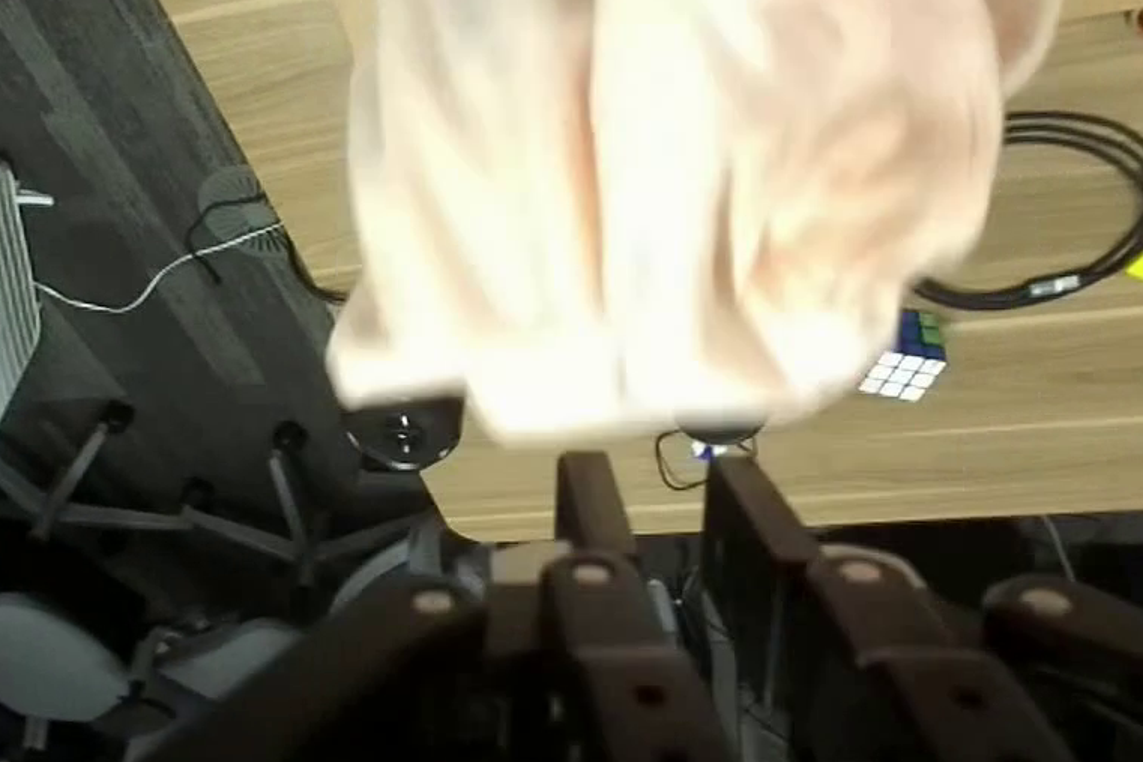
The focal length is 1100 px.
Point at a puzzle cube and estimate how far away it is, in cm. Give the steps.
Pixel: (909, 367)
Edges: (889, 398), (936, 317)
Size in pixels = sqrt((936 - 889)**2 + (398 - 317)**2) = 94 px
Real size ~ 8.4 cm
Depth = focal length * real size / size in pixels = 1100 * 8.4 / 94 = 98.3 cm
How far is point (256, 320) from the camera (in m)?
2.354
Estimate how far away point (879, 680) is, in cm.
10.2
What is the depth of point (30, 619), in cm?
236.5
